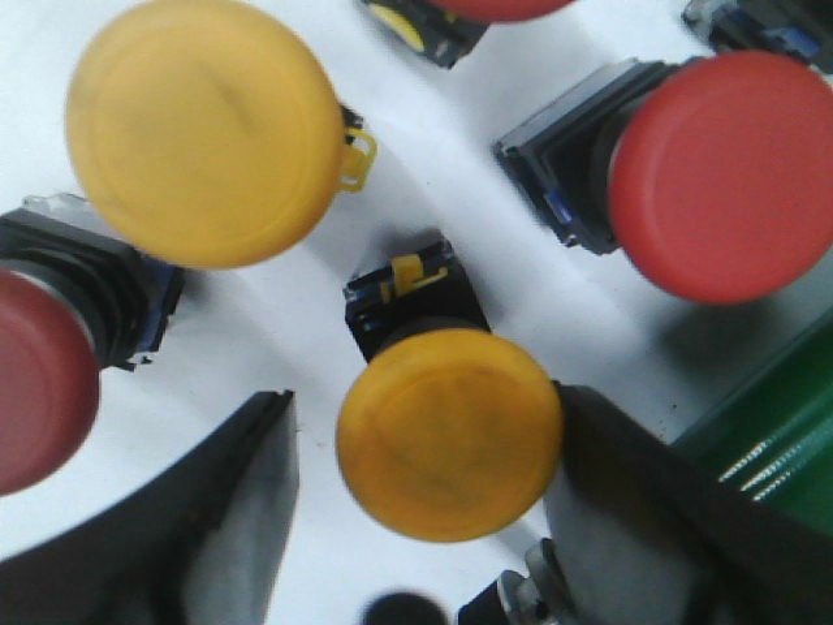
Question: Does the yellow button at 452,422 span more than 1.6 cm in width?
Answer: yep

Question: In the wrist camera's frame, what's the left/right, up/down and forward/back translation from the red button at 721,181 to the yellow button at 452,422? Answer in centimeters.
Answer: 4.1 cm to the left; 3.8 cm down; 0.6 cm forward

